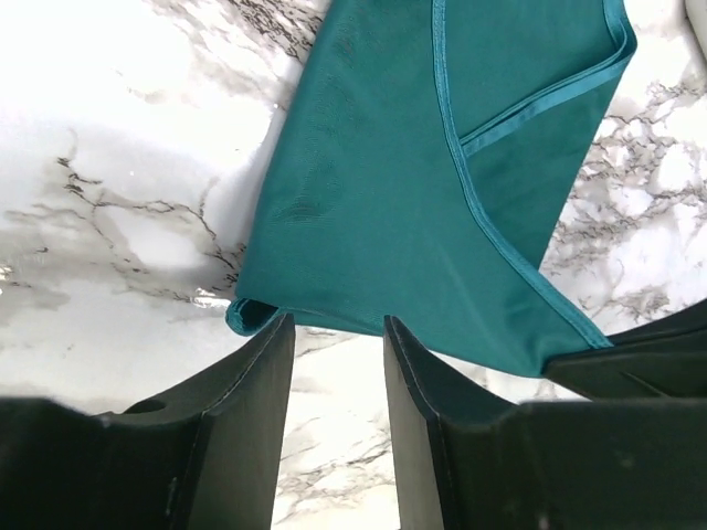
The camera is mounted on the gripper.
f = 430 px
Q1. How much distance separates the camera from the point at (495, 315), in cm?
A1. 25.8 cm

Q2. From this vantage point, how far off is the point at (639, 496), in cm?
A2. 2.9 cm

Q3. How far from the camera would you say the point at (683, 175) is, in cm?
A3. 41.8 cm

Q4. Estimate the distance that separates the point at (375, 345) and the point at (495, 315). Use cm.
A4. 7.5 cm

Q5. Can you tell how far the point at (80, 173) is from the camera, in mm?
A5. 165 mm

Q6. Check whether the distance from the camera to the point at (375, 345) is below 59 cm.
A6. Yes

